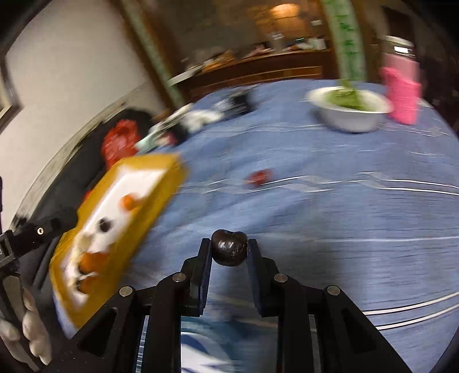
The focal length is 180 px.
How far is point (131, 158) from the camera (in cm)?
34.8
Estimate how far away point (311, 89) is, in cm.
38.0
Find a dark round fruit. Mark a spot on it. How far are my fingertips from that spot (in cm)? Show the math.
Where the fingertips would meet: at (227, 246), depth ≈ 12.9 cm
Dark round fruit: at (229, 252), depth ≈ 11.0 cm
Forward = object depth − fingertip depth = 11.0 − 12.9 = -1.9 cm
Right of the fingertips ≈ 0.1 cm
Down from the fingertips ≈ -0.2 cm
Straight-line distance = √(forward² + right² + down²) = √((-1.9)² + 0.1² + (-0.2)²) = 1.9 cm
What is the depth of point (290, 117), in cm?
31.2
